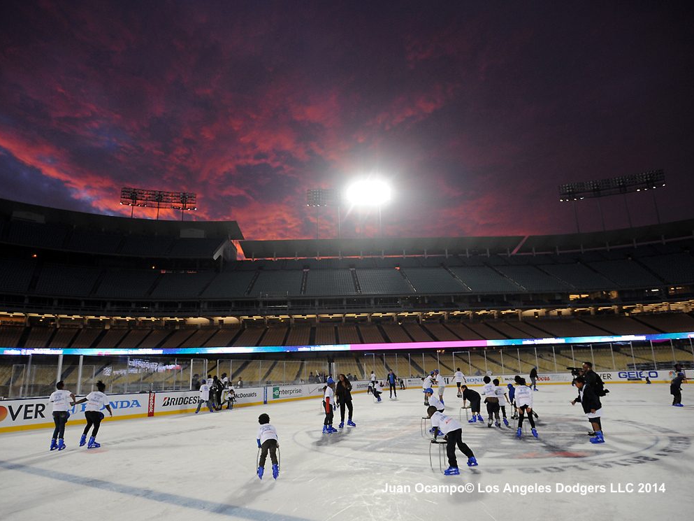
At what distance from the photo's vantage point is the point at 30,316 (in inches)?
1904

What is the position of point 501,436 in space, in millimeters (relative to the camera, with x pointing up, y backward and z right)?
(-5404, -11697, 4749)

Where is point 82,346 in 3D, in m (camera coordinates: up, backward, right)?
(-10.13, -44.29, -31.11)

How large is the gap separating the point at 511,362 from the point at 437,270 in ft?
73.5

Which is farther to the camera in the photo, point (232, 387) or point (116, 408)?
point (232, 387)

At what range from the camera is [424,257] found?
226ft

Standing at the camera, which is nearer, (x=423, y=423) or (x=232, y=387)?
(x=423, y=423)

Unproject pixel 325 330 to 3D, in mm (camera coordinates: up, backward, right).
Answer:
(-9615, -51972, -3000)

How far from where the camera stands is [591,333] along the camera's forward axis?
48.3 meters

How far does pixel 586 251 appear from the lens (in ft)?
220

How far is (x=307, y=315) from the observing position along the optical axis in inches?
2184

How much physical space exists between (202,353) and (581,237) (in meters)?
62.4

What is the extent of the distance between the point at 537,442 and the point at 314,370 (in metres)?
27.8

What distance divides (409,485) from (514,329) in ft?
162

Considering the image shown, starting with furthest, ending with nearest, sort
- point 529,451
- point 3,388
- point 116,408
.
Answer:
point 116,408, point 3,388, point 529,451

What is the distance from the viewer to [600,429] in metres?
10.3

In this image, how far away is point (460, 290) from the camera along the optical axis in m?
55.4

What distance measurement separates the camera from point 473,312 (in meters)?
56.0

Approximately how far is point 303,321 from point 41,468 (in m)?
47.2

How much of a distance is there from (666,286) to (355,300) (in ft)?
141

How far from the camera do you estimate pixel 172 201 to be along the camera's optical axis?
6474 centimetres

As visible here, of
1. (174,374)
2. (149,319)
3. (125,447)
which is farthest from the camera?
(149,319)

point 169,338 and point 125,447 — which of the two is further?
point 169,338
